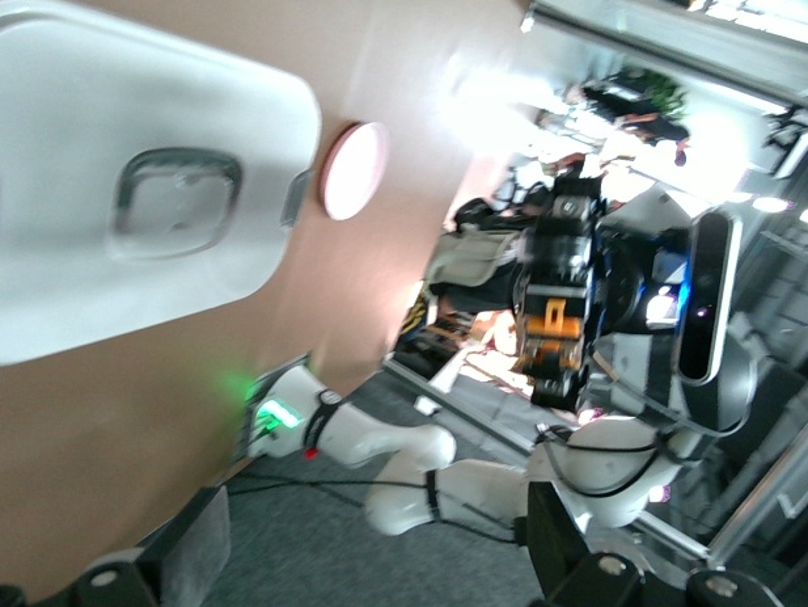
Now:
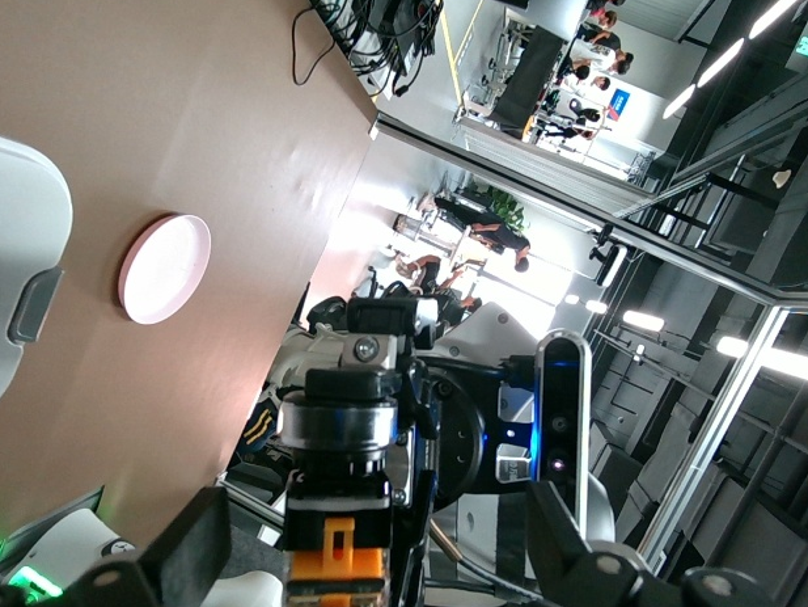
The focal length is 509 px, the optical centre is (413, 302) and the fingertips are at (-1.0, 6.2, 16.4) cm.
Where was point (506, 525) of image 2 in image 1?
[655, 370]
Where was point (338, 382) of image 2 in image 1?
[557, 223]
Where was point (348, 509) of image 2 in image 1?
[562, 295]
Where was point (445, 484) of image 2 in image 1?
[608, 318]
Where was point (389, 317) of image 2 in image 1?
[583, 188]
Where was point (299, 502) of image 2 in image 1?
[534, 288]
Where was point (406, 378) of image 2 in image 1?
[593, 229]
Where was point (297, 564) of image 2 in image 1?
[531, 323]
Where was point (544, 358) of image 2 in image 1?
[697, 229]
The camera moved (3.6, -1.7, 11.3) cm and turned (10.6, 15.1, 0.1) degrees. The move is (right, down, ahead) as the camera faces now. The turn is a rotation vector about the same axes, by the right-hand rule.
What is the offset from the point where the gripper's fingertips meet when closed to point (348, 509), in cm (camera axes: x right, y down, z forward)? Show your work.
Same point in image 1: (562, 295)
Lens distortion: small
Corrected for the turn = (562, 295) rotated by (-10.6, -15.1, -0.1) degrees = (425, 389)
Disparity in y = 389 - 509 = -120 px
Pixels from centre = 389 - 302 = 87 px
Depth = (focal length * move down - pixels from centre * move ahead) / disparity = (509 * (-1.7) - 87 * 11.3) / (-120) = (-865.3 - 983.1) / (-120) = -1848.4 / (-120) = 15.4 cm
Right of the camera = (x - centre x) * depth / focal length = (348 - 413) * 15.4 / 509 = -2.0 cm
Down from the camera = (y - centre y) * depth / focal length = (509 - 302) * 15.4 / 509 = 6.3 cm
Offset = (right, down, depth) - fingertips = (-2.0, 6.3, 15.4) - (-1.0, 6.2, 16.4) = (-1.0, 0.1, -1.0) cm
Between the fingers? yes
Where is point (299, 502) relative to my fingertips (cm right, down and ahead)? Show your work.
Same point in image 1: (534, 288)
Lens distortion: small
Corrected for the turn = (534, 288) rotated by (-10.6, -15.1, -0.1) degrees = (398, 382)
Disparity in y = 382 - 502 = -120 px
Pixels from centre = 382 - 302 = 80 px
Depth = (focal length * move down - pixels from centre * move ahead) / disparity = (509 * (-1.7) - 80 * 11.3) / (-120) = (-865.3 - 904) / (-120) = -1769.3 / (-120) = 14.7 cm
Right of the camera = (x - centre x) * depth / focal length = (299 - 413) * 14.7 / 509 = -3.3 cm
Down from the camera = (y - centre y) * depth / focal length = (502 - 302) * 14.7 / 509 = 5.8 cm
Offset = (right, down, depth) - fingertips = (-3.3, 5.8, 14.7) - (-1.0, 6.2, 16.4) = (-2.3, -0.4, -1.7) cm
Between the fingers? maybe
